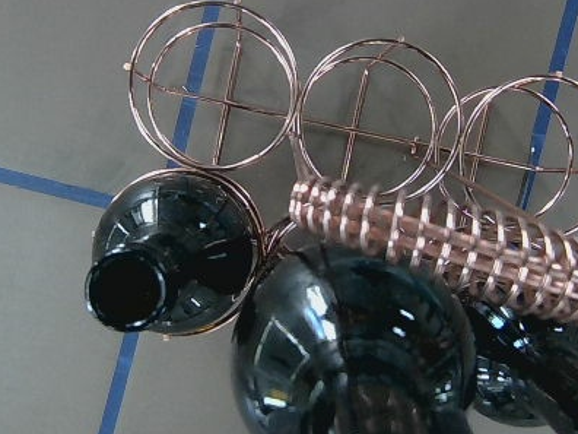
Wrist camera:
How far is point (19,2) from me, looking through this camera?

around 45.0 cm

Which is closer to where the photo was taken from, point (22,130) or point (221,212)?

point (221,212)

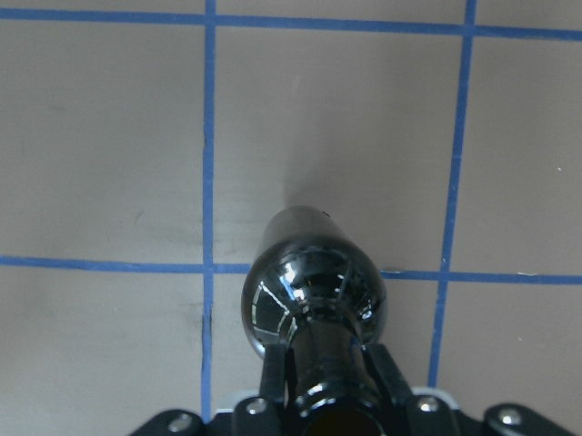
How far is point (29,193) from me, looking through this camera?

around 41.6 cm

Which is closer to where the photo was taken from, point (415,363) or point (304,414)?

point (304,414)

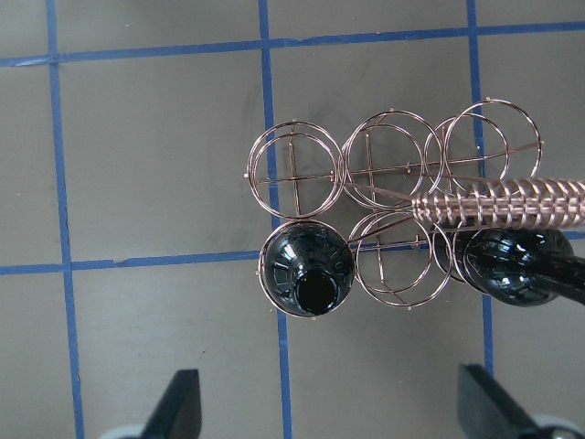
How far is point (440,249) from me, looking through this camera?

around 43.4 cm

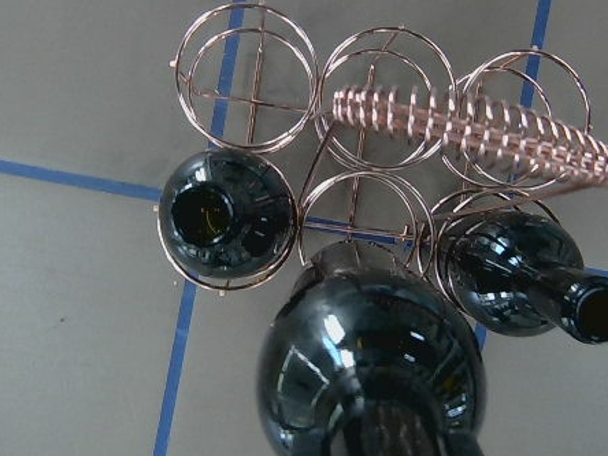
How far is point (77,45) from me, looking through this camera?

around 49.5 cm

